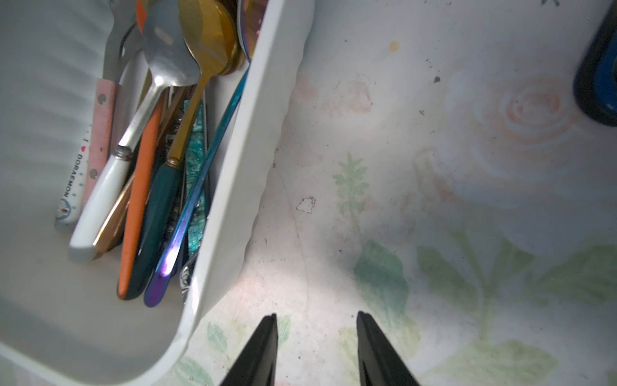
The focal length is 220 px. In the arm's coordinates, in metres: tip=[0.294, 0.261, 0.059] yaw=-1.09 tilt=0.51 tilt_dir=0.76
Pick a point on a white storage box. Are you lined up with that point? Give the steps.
White storage box: pixel (80, 336)
Spot straight below the gripper: (321, 283)
Offset right in the image ≈ -0.113 m
Offset up in the image ≈ -0.013 m
Image right, in the arm's axes = (cos(yaw), sin(yaw)) = (cos(-1.09), sin(-1.09)) = (0.462, -0.887)
Image up, in the arm's axes = (-sin(yaw), cos(yaw)) = (0.887, 0.462)
Move = offset right * image right + offset up * image up = -0.113 * (0.462, -0.887) + (-0.013) * (0.887, 0.462) = (-0.064, 0.094) m
New position = tip + move = (0.294, 0.261) + (-0.064, 0.094) = (0.230, 0.355) m
Length of the move = sqrt((-0.064)^2 + 0.094^2) = 0.114 m
Lined up (within 0.02 m)? 0.114 >= 0.02, so no
